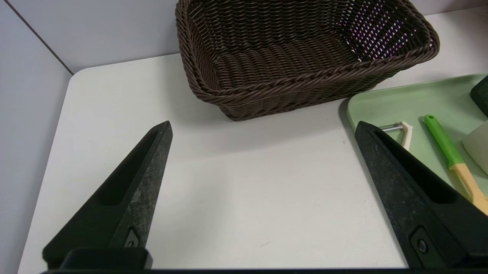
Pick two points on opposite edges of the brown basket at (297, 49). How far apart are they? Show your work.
Real size ≈ 28.2 cm
Edge pixels: (182, 60), (429, 60)
Size in the image = 429 - 182 = 247 px
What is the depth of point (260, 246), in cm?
27.3
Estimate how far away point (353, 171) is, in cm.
31.0
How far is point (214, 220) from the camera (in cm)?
29.1
